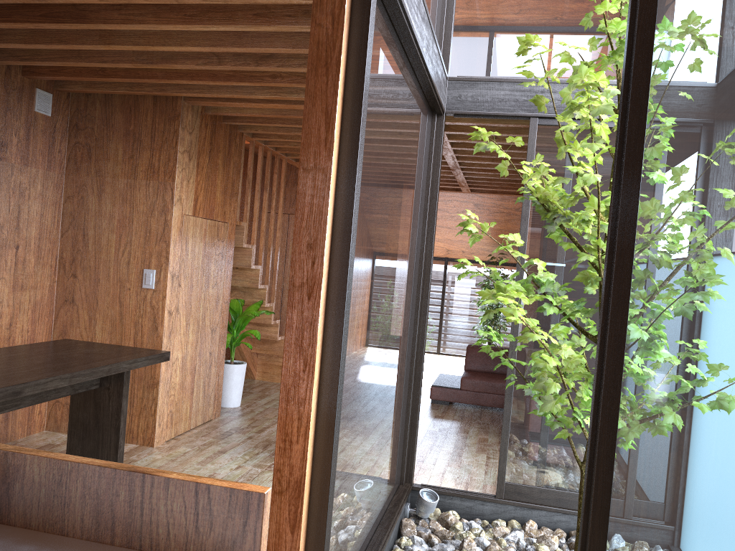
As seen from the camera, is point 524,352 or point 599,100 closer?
point 599,100

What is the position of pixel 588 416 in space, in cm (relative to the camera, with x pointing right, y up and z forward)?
(85, -56, 258)

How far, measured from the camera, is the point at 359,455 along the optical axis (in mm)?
2614

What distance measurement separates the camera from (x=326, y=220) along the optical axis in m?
1.82

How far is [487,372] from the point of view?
664cm

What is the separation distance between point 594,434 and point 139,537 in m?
1.19

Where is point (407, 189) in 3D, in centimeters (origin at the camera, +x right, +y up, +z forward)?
(15, 45, 317)

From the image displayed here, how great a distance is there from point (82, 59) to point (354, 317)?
2.37 meters

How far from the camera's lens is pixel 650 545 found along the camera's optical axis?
1678 mm

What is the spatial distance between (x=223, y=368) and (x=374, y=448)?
8.37 feet

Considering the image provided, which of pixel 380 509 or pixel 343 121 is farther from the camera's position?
pixel 380 509

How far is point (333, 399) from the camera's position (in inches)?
73.6

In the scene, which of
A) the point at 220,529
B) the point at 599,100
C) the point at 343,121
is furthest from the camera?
the point at 599,100

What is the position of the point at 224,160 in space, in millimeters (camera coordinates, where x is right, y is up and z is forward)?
(-1166, 902, 4831)

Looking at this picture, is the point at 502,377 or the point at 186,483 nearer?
the point at 186,483

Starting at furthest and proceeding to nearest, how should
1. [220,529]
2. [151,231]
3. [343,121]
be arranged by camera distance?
[151,231]
[343,121]
[220,529]

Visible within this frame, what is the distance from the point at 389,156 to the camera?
2.66m

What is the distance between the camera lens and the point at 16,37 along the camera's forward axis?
3252mm

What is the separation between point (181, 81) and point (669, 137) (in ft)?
9.46

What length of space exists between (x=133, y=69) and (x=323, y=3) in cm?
236

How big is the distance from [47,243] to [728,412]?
4086 mm

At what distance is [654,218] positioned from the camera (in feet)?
5.49

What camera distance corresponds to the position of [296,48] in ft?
9.69
